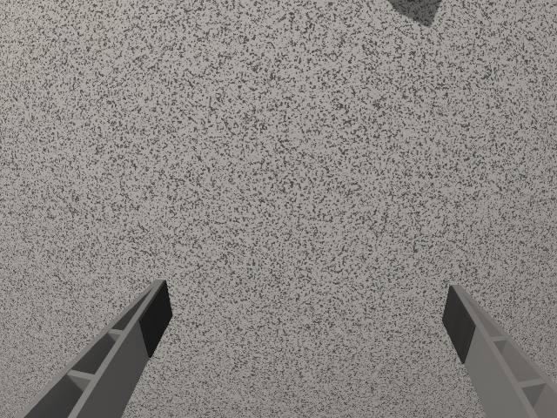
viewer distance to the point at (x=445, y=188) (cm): 24.2
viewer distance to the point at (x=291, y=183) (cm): 24.6
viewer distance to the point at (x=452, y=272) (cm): 26.3
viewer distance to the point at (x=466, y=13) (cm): 20.1
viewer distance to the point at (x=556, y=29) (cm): 19.7
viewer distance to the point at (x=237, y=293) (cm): 27.5
